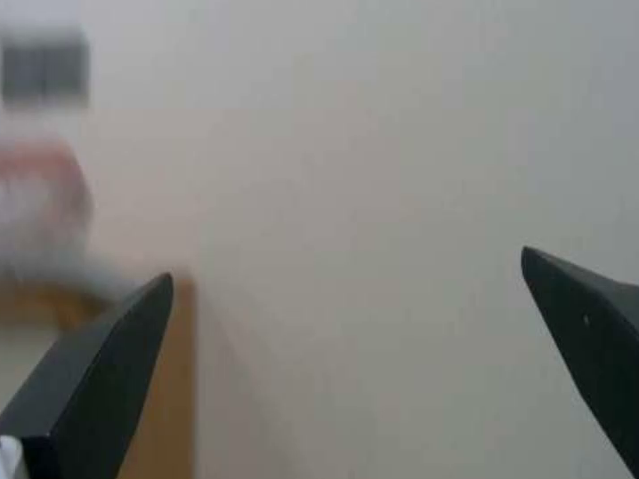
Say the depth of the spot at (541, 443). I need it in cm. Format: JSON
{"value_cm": 68.7}
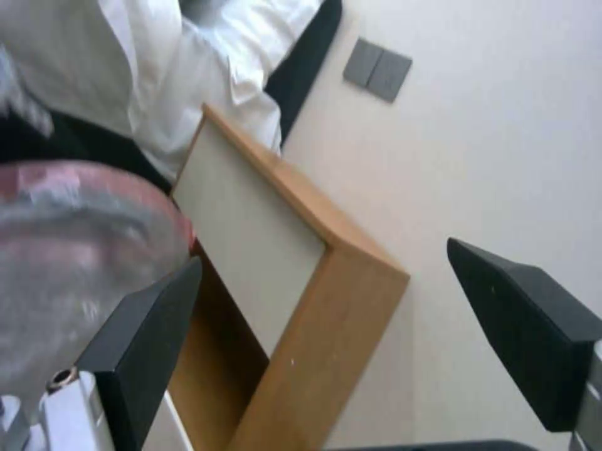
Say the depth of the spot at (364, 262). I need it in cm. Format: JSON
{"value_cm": 47.3}
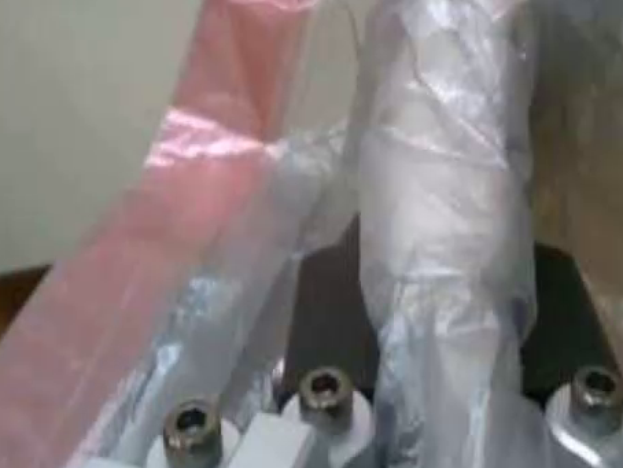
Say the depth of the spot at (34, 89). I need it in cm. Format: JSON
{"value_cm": 33.5}
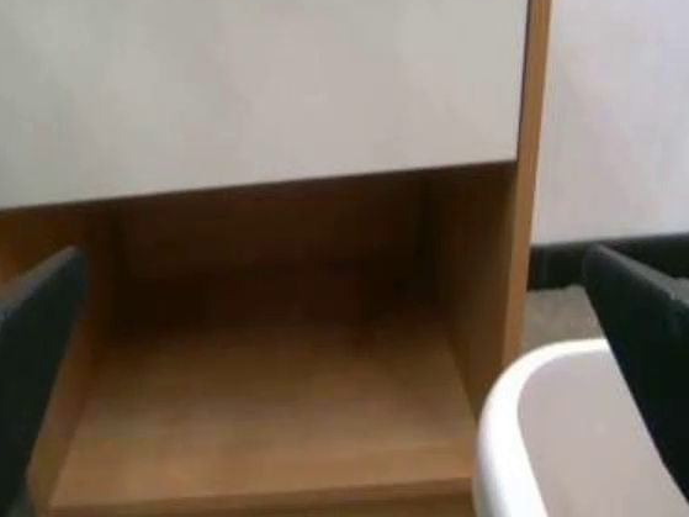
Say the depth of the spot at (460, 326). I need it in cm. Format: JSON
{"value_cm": 59.0}
